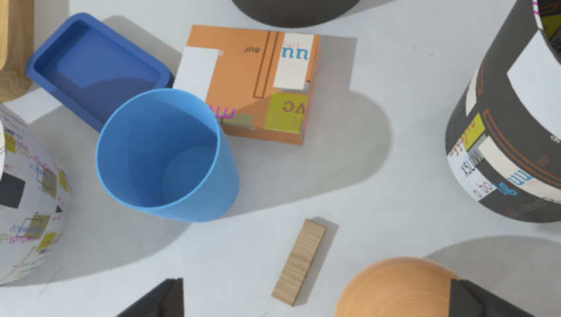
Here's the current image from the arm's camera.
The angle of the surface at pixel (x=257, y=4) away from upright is 9 degrees.
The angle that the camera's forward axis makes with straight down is 21 degrees.
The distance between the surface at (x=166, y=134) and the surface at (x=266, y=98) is 2.7 inches.
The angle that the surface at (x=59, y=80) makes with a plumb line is 90 degrees.
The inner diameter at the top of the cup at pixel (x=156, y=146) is 2.5 inches.
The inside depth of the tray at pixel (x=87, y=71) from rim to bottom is 0.4 inches.
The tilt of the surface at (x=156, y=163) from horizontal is 83 degrees.
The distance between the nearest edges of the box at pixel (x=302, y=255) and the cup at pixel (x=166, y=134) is 1.8 inches.
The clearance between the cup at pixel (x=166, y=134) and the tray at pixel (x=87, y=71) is 1.3 inches.
